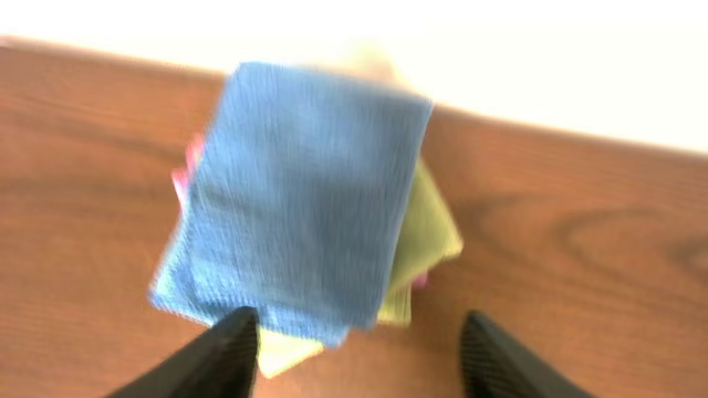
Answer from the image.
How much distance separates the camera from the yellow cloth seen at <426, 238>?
222 mm.
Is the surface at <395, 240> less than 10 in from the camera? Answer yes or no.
Yes.
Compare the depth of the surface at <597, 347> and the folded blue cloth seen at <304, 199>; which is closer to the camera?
The folded blue cloth seen at <304, 199>.
